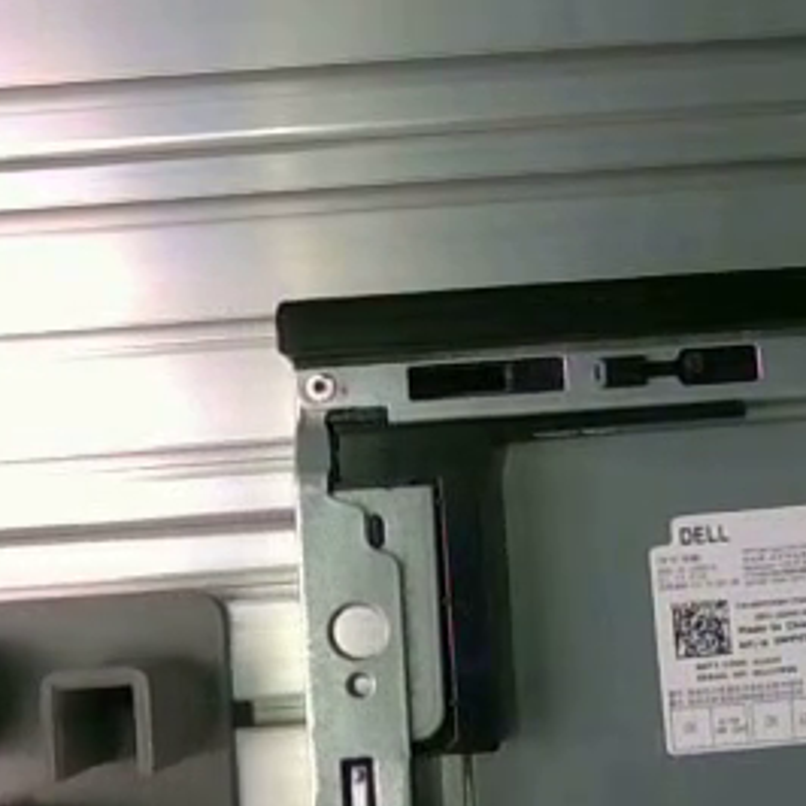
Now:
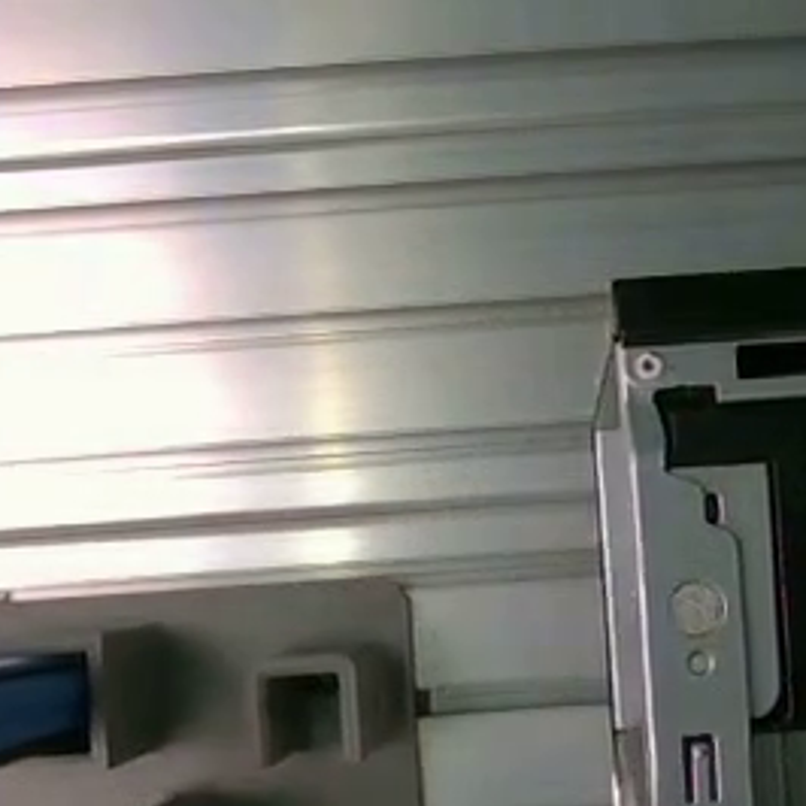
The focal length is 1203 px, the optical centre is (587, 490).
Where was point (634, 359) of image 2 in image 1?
[306, 380]
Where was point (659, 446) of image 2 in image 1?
[323, 469]
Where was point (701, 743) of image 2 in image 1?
[360, 766]
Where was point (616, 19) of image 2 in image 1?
[438, 30]
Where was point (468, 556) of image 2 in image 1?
[285, 567]
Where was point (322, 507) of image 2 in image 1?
[141, 519]
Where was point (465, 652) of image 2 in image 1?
[284, 664]
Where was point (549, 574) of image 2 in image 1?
hidden
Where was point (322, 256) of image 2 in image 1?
[142, 268]
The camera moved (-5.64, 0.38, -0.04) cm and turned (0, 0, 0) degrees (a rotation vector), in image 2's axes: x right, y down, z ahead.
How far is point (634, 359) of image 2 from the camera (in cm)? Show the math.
Match in image 1: (306, 380)
Lens distortion: small
Without the rotation = (306, 380) rotated by (0, 0, 0) degrees = (306, 380)
Disparity in x = 306 - 634 = -328 px
Pixels from centre = 306 - 587 = -281 px
Depth = (focal length × move right - pixels from centre × move ahead) / disparity = (1203 × (-5.64) - (-281) × (-0.04)) / (-328) = (-6784.92 - 11.24) / (-328) = -6796.16 / (-328) = 20.7 cm
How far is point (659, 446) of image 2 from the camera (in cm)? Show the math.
Match in image 1: (323, 469)
Lens distortion: small
Without the rotation = (323, 469) rotated by (0, 0, 0) degrees = (323, 469)
Disparity in x = 323 - 659 = -336 px
Pixels from centre = 323 - 587 = -264 px
Depth = (focal length × move right - pixels from centre × move ahead) / disparity = (1203 × (-5.64) - (-264) × (-0.04)) / (-336) = (-6784.92 - 10.56) / (-336) = -6795.48 / (-336) = 20.2 cm
